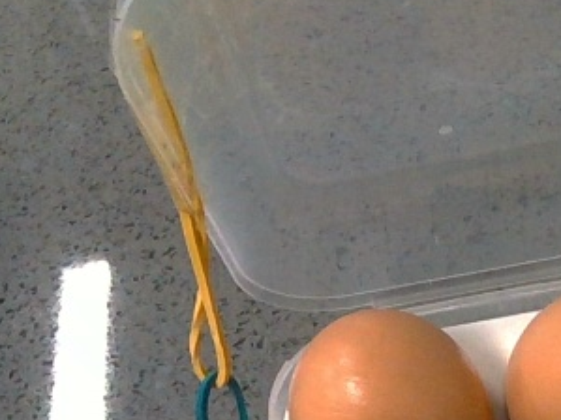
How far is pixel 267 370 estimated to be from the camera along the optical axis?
213 mm

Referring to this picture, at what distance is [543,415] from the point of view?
5.38 inches

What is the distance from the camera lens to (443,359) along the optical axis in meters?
0.144

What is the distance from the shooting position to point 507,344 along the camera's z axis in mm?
160

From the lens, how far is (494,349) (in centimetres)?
16.0

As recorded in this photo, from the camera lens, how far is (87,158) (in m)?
0.299

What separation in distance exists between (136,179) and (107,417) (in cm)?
9.9

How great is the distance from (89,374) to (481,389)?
128mm

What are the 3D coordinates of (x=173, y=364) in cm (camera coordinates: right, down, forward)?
(-3.2, 4.6, 22.2)

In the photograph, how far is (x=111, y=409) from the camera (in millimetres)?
216

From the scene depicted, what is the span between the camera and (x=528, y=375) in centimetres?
14.1

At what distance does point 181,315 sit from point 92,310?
0.031m

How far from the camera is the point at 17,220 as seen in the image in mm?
284

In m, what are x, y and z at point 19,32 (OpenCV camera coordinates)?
(-0.122, -0.082, 0.378)

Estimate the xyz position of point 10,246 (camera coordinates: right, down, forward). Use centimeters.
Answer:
(-9.6, 1.4, 27.5)

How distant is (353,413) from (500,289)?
5.5cm
